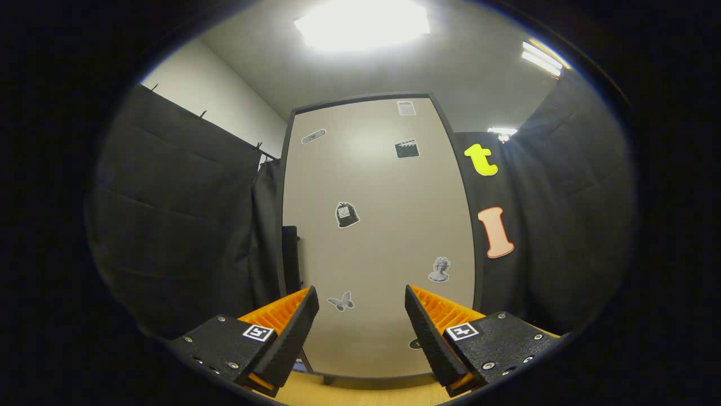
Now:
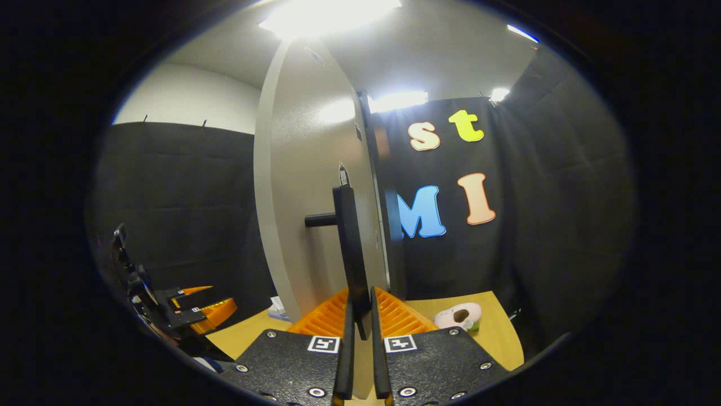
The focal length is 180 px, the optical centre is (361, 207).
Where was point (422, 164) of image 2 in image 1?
hidden
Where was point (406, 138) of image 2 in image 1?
hidden
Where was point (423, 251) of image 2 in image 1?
hidden
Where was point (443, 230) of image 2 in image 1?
hidden
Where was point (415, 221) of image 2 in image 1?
hidden
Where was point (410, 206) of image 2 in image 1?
hidden
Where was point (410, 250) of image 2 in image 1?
hidden
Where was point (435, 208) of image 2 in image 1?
hidden
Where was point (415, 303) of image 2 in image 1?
hidden
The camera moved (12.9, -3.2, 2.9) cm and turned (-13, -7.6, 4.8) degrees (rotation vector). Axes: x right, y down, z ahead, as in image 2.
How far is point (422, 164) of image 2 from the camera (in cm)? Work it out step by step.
Match in image 1: hidden, so can't triangulate
Depth by eye: about 95.6 cm
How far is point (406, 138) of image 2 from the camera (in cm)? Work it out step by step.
Match in image 1: hidden, so can't triangulate
Depth by eye: about 101.8 cm
